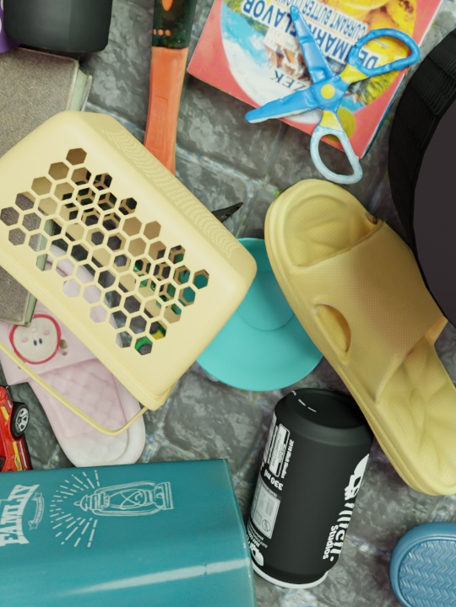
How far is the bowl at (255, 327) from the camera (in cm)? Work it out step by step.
Opposite edges: (259, 238), (259, 391)
True span across the line of sight ≈ 12.1 cm
Span in the image = 391 − 238 = 153 px
Focal length ≈ 770 px
Distance = focal length × true span / span in the image = 770 × 12.1 / 153 = 60.9 cm
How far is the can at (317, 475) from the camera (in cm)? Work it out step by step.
Opposite edges: (332, 391), (281, 586)
True span across the line of sight ≈ 16.3 cm
Span in the image = √((332 − 281)² + (586 − 391)²) = 202 px
Distance = focal length × true span / span in the image = 770 × 16.3 / 202 = 62.1 cm
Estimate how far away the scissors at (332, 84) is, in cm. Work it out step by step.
Opposite edges: (399, 30), (326, 179)
True span across the line of sight ≈ 11.3 cm
Span in the image = √((399 − 326)² + (179 − 30)²) = 166 px
Distance = focal length × true span / span in the image = 770 × 11.3 / 166 = 52.4 cm
